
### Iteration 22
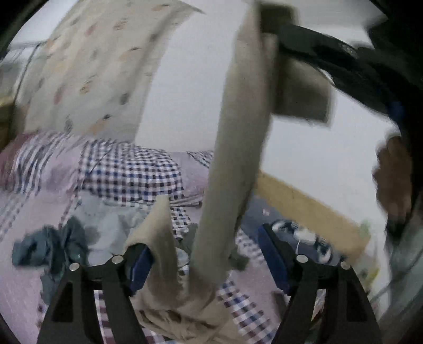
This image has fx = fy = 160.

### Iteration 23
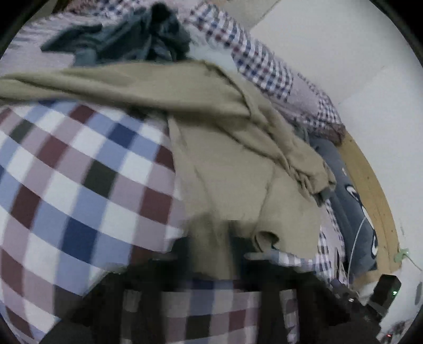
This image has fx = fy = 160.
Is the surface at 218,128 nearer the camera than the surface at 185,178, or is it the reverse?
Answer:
the surface at 185,178
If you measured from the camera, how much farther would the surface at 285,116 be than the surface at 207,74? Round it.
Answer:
~23 inches
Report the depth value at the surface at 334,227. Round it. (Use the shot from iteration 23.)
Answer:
~22 inches
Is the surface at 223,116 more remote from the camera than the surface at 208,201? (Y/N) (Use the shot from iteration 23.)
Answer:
Y
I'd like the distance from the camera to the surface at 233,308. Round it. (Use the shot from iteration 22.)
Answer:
~17 inches
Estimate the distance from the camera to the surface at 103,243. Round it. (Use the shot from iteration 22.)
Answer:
~17 inches
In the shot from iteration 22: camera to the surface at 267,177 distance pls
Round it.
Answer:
~53 inches
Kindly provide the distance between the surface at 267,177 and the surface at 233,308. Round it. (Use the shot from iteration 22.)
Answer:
~44 inches
